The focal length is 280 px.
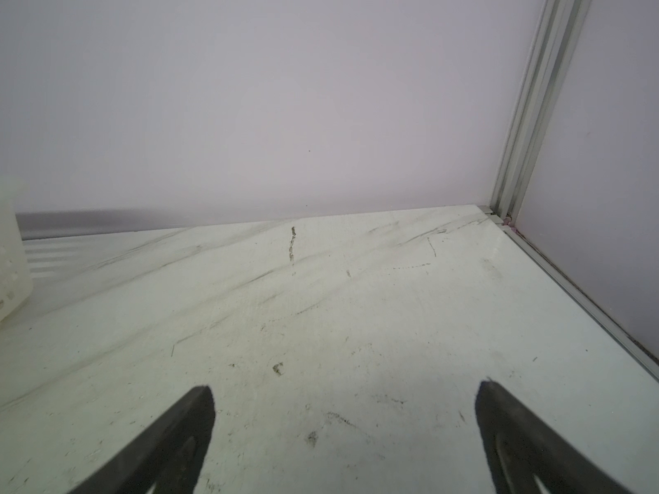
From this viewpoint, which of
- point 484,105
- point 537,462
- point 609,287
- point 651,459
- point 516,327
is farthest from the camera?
point 484,105

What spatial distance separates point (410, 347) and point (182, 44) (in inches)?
14.85

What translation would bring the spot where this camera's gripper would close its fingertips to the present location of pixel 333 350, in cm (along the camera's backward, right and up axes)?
(-13.9, 0.1, -3.3)

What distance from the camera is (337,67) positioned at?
33.1 cm

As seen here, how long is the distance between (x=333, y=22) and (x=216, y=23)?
128mm

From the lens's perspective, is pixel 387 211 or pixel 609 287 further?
pixel 387 211

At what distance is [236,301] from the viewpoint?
11.15 inches

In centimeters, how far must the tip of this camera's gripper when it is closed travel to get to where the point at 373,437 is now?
11.4

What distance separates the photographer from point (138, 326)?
0.264 meters

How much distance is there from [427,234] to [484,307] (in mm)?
123

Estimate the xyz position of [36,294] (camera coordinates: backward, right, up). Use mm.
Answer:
(-304, -306, -46)

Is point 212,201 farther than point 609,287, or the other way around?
point 212,201

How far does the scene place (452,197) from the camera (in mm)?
433

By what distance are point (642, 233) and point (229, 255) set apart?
16.71 inches

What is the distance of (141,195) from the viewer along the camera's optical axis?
0.395 m

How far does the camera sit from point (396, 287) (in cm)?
28.8

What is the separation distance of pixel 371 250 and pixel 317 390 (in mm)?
172

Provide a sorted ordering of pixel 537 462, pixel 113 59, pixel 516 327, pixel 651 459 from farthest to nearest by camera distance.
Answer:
pixel 113 59
pixel 516 327
pixel 651 459
pixel 537 462

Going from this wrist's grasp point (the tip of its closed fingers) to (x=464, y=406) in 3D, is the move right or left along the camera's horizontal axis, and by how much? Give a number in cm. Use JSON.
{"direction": "right", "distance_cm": 9.2}

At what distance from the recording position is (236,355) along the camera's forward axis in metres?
0.236

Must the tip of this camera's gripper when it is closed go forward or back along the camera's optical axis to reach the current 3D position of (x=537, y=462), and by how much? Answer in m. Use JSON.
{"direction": "back", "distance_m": 0.029}

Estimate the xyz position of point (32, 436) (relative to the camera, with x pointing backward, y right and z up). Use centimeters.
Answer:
(-19.5, -19.7, -11.8)

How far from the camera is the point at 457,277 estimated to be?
0.295 m

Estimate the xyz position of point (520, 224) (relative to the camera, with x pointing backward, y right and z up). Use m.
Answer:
(-0.398, 0.282, 0.032)

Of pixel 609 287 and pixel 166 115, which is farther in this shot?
pixel 166 115

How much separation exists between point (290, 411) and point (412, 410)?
86mm

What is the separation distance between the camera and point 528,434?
6.9cm
